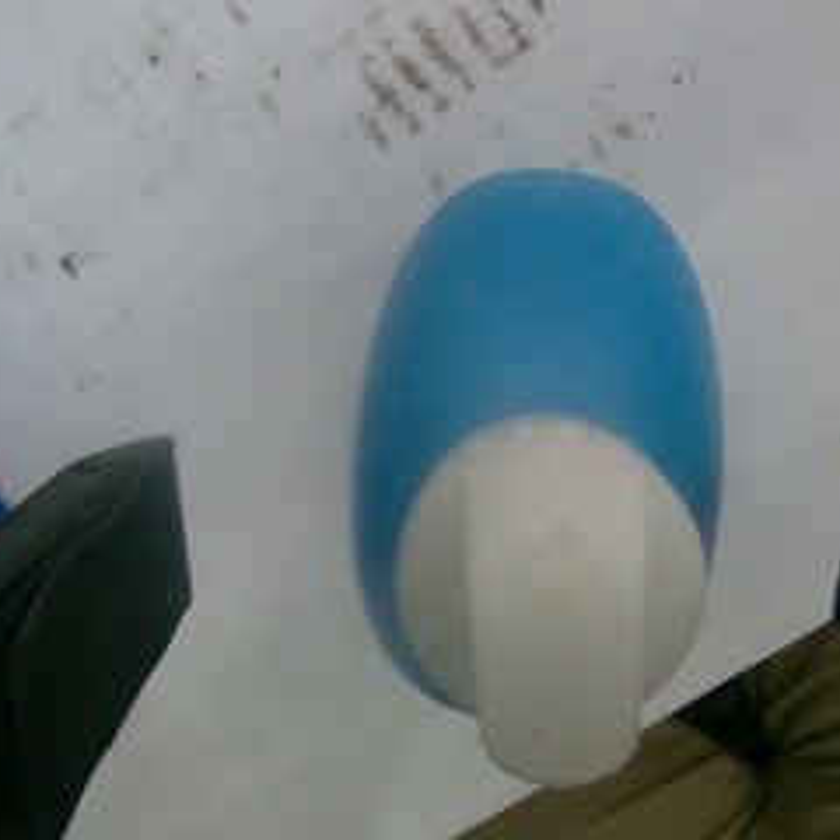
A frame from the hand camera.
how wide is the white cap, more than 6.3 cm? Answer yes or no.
no
